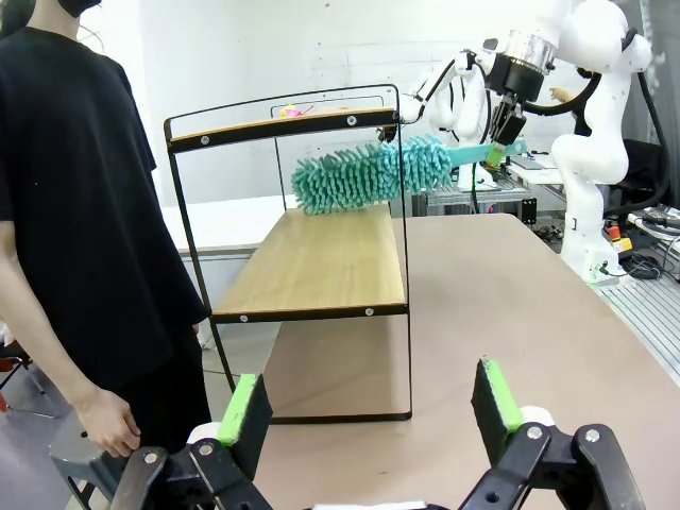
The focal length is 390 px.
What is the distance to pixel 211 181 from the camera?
2457 millimetres

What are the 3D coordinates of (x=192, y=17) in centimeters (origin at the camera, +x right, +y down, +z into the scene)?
(-98.0, -161.3, 205.3)

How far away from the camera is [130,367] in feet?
1.729

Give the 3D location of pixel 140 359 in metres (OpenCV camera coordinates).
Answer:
(-0.319, 0.157, 0.542)

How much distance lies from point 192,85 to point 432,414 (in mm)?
2417

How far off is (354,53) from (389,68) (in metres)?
0.352

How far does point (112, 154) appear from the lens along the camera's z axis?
51.4 centimetres

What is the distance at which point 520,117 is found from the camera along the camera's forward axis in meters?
0.519

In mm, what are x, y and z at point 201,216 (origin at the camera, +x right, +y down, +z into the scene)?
(-552, -178, 1448)

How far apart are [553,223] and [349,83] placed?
7.636 ft

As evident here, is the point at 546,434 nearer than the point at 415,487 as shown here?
Yes

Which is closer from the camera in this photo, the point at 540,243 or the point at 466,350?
the point at 466,350

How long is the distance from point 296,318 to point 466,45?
364.2 cm

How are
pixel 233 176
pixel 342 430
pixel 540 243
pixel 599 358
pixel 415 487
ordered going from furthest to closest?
pixel 233 176 > pixel 540 243 > pixel 599 358 > pixel 342 430 > pixel 415 487

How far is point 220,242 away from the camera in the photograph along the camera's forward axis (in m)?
1.123

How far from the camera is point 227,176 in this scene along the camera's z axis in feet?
9.033

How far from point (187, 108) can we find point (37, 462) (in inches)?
84.46

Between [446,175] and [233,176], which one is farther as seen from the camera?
[233,176]

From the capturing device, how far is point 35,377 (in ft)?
5.530

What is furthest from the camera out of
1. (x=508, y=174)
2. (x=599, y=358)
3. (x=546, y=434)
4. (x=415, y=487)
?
(x=508, y=174)

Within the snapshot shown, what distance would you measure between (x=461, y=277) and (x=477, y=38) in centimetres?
331.8

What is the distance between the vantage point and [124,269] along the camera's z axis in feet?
1.703

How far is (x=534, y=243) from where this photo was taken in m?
0.869
